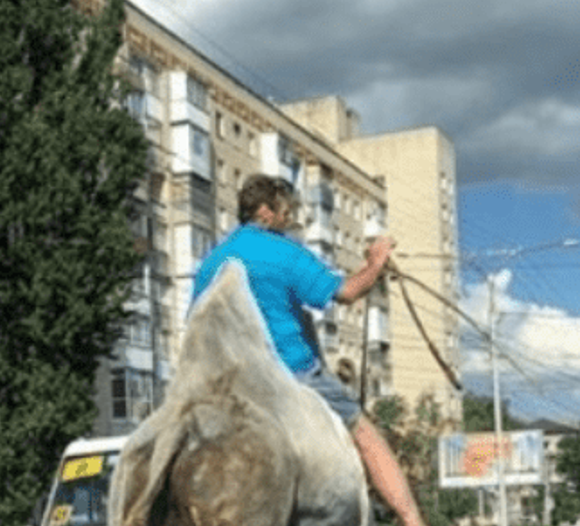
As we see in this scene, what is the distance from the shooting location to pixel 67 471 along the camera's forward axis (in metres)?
19.2

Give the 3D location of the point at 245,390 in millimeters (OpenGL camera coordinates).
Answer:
(-156, -444, -5494)

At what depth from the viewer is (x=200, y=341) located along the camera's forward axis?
18.4 feet

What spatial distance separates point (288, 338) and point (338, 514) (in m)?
0.82

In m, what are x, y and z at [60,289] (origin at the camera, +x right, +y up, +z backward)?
(-5.98, -0.70, -40.99)

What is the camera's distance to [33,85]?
137 ft

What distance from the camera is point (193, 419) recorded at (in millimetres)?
5361

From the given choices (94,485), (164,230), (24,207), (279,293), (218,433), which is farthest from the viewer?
(164,230)

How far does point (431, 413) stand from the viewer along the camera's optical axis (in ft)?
222

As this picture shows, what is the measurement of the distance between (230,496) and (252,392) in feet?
1.39

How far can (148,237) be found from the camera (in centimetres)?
7050

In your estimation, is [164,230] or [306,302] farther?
[164,230]

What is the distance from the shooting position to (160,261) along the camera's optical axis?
7255 cm

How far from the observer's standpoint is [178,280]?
72.7m

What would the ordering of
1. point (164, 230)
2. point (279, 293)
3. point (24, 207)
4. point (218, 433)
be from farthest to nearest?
point (164, 230) > point (24, 207) > point (279, 293) > point (218, 433)

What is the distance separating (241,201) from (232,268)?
2.39ft

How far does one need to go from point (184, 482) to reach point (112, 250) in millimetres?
36427

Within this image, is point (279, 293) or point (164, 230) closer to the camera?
point (279, 293)

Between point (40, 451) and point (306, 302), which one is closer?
point (306, 302)

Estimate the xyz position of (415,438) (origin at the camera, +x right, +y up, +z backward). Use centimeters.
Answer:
(478, -671, -6039)

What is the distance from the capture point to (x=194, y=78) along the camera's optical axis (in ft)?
249

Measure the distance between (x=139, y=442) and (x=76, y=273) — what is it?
3586 centimetres

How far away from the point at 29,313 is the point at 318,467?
36052mm
